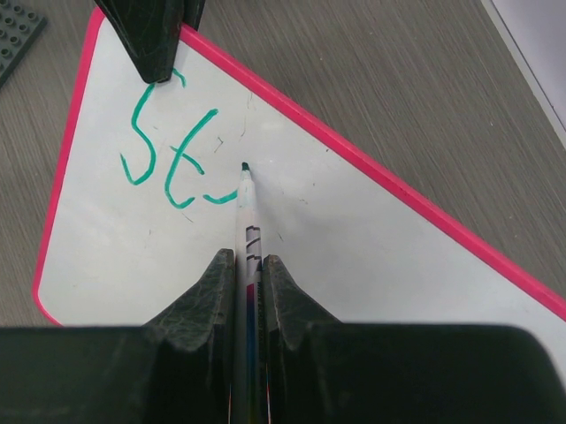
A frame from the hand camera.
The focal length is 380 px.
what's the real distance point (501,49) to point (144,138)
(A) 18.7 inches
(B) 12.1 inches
A
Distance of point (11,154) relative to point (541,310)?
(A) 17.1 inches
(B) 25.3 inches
A
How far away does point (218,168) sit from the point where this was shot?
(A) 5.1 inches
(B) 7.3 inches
B
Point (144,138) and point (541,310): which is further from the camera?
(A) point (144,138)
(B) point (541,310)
A
